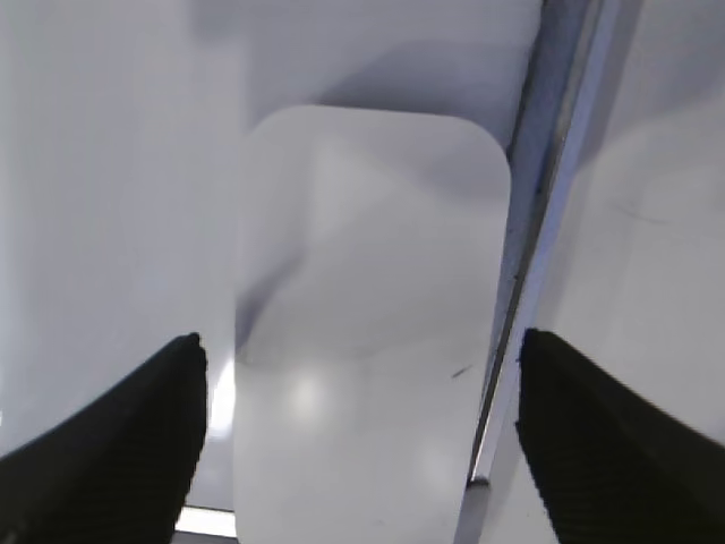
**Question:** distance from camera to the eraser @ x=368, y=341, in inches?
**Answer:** 5.5

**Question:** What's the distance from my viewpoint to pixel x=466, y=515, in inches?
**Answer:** 7.3

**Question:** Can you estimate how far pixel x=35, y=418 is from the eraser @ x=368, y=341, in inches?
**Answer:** 4.9

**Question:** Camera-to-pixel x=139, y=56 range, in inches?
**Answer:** 5.9

